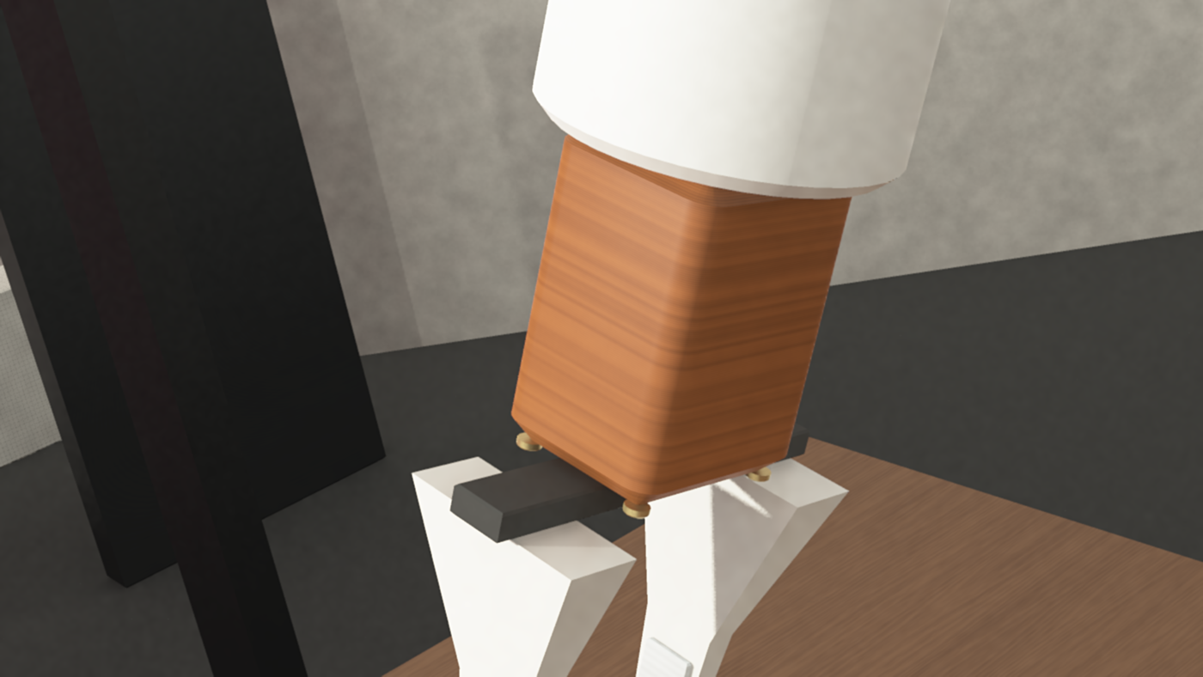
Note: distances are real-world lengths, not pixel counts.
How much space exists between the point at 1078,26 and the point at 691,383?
10.269 feet

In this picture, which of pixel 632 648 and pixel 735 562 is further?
pixel 632 648

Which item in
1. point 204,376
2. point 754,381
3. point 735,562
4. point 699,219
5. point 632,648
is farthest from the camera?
point 204,376

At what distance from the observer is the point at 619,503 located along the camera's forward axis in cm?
35.0

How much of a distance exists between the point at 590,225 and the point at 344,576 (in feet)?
8.443

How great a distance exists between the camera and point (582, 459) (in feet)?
1.123

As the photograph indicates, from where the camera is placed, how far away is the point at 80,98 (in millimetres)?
1556

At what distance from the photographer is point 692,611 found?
390mm

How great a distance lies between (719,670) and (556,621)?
24.02 inches

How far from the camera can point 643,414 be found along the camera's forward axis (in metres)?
0.330

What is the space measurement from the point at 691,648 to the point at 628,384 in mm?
83

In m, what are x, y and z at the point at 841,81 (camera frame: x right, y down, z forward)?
(0.038, -0.041, 0.304)

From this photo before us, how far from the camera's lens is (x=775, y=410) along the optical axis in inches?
13.85

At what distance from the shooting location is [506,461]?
3.104m

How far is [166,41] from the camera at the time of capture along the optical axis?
9.241ft

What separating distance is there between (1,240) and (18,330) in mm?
734

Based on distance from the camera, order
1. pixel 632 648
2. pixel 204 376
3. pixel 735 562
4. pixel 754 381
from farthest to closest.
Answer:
pixel 204 376 > pixel 632 648 > pixel 735 562 > pixel 754 381

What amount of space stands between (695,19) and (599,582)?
9.9cm

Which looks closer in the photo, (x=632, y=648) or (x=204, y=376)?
(x=632, y=648)

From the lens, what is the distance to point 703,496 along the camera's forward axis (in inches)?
15.10

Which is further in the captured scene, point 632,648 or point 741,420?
point 632,648

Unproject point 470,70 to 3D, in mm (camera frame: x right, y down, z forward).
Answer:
(-234, -480, 3416)

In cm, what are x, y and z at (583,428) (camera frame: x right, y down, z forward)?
(-0.3, 1.6, 34.1)
